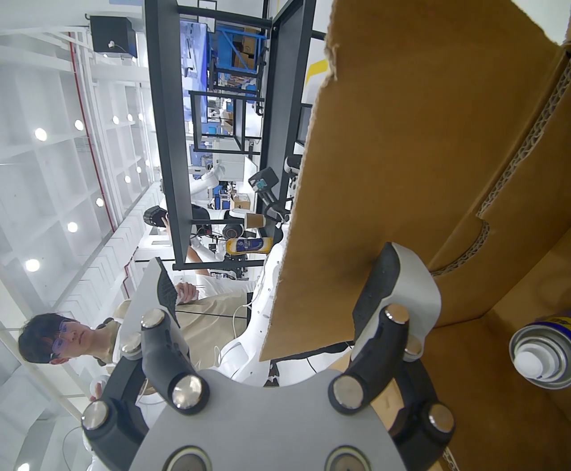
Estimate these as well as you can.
Question: From this vantage point, how far off is point <307, 424>? Use mm.
Answer: 51 mm

Question: Camera distance of point <476, 113>? Use mm.
Answer: 85 mm

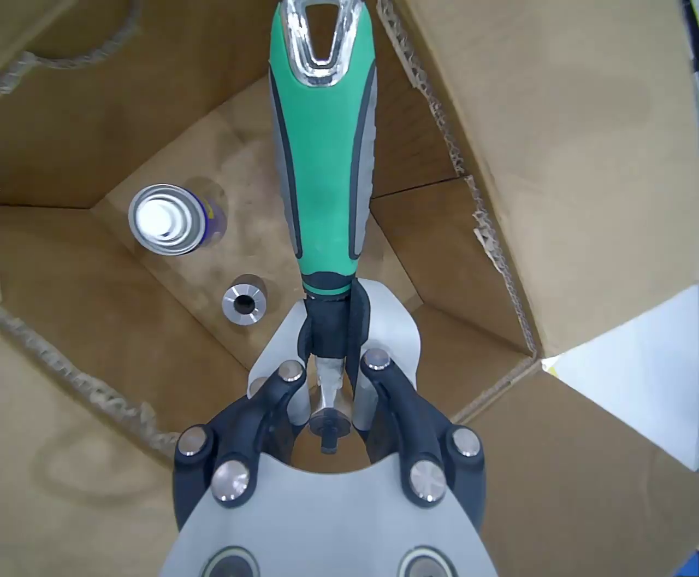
Question: From this vantage point, how far off is point <476, 21>? Use mm.
Answer: 107 mm

Question: Camera distance of point <78, 437>? Use mm.
Answer: 126 mm

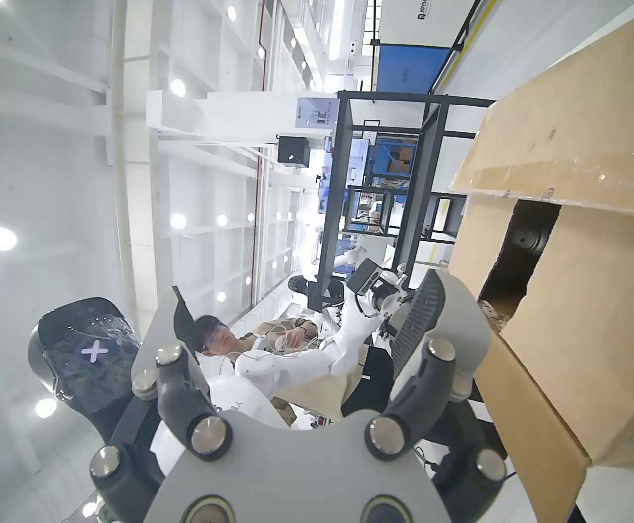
Question: From this vantage point, how far off is point <423, 22>? Use mm.
Answer: 2490 mm

Question: Camera distance of point <475, 291>? Use mm.
Answer: 253 mm

